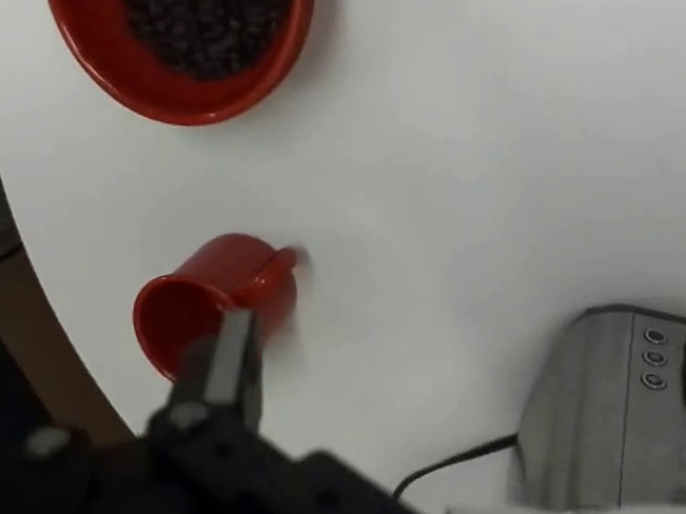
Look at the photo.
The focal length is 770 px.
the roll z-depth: roll not found
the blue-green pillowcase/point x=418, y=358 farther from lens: not found
